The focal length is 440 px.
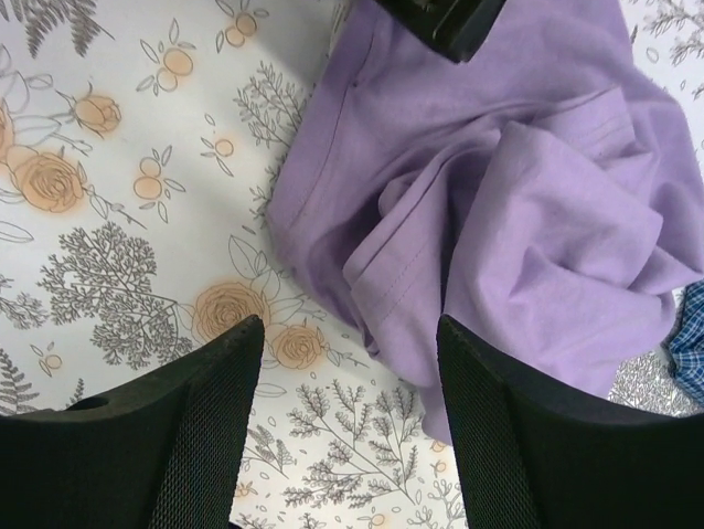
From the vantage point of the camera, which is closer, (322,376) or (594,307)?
(594,307)

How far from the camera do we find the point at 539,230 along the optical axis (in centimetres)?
16.9

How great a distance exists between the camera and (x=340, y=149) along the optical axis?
0.742 ft

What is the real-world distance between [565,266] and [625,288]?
0.146 ft

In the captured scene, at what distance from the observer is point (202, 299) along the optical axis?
0.229 metres

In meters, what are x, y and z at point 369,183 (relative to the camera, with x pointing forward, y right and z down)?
(0.224, 0.009, -0.041)

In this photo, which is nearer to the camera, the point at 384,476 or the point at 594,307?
the point at 594,307

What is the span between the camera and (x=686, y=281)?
20.8 centimetres

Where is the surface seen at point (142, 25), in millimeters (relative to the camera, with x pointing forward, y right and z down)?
(196, -95, -108)

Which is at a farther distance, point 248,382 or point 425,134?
point 425,134

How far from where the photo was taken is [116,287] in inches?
8.55

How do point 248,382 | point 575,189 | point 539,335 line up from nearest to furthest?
point 248,382, point 575,189, point 539,335

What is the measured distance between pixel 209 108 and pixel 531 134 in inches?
5.79

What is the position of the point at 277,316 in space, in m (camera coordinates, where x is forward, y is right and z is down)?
(0.240, -0.041, 0.029)

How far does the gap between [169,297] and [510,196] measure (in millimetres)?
172

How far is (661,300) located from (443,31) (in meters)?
0.181

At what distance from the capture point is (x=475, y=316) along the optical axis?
0.178 m

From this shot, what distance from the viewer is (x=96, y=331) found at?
219 millimetres

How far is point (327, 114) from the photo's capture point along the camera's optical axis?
0.728 feet

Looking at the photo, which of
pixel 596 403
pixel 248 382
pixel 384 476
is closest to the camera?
pixel 596 403

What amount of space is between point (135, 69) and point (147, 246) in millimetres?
83

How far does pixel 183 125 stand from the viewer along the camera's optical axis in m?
0.208

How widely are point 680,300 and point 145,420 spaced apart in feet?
1.159
